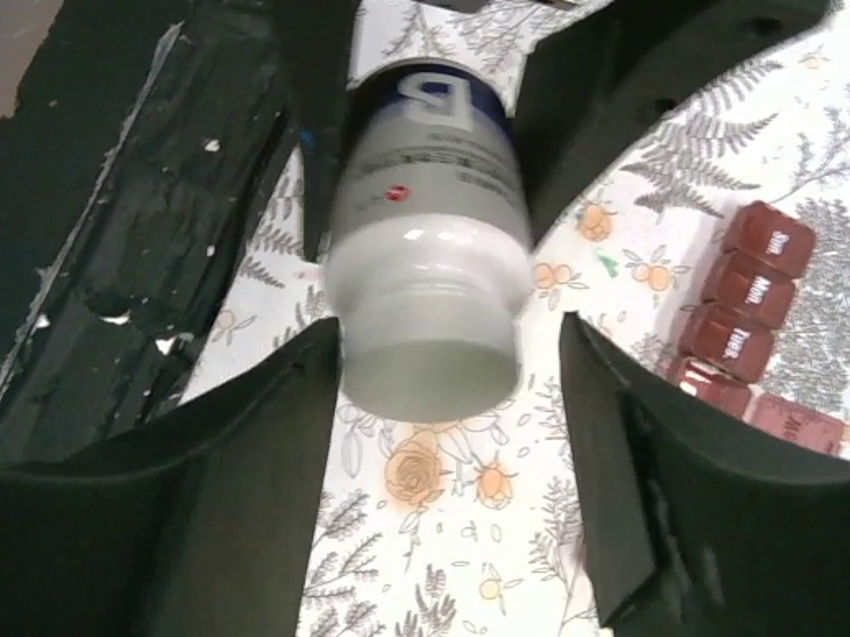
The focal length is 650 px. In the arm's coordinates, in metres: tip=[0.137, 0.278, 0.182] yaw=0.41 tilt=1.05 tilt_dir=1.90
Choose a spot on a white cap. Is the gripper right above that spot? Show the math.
White cap: pixel (429, 353)
Spot straight below the gripper: (450, 333)
Error right in the image ~ -0.007 m
Error up in the image ~ -0.006 m
Image right, in the arm's axes = (cos(yaw), sin(yaw)) = (cos(0.41), sin(0.41)) = (0.917, 0.399)
Image up, in the arm's axes = (-sin(yaw), cos(yaw)) = (-0.399, 0.917)
Move = error right * image right + error up * image up = -0.007 * (0.917, 0.399) + (-0.006) * (-0.399, 0.917) = (-0.004, -0.008) m
New position = tip + move = (0.137, 0.278) + (-0.004, -0.008) = (0.133, 0.270) m
Length of the move = sqrt((-0.004)**2 + (-0.008)**2) = 0.009 m
Lined up (within 0.02 m)? 0.009 < 0.02, so yes
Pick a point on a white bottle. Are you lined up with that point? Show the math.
White bottle: pixel (429, 258)
Spot straight below the gripper: (450, 333)
Error right in the image ~ -0.006 m
Error up in the image ~ 0.014 m
Image right, in the arm's axes = (cos(yaw), sin(yaw)) = (cos(0.41), sin(0.41)) = (0.917, 0.399)
Image up, in the arm's axes = (-sin(yaw), cos(yaw)) = (-0.399, 0.917)
Move = error right * image right + error up * image up = -0.006 * (0.917, 0.399) + 0.014 * (-0.399, 0.917) = (-0.011, 0.010) m
New position = tip + move = (0.137, 0.278) + (-0.011, 0.010) = (0.126, 0.288) m
Length of the move = sqrt((-0.011)**2 + 0.010**2) = 0.015 m
Lined up (within 0.02 m)? 0.015 < 0.02, so yes
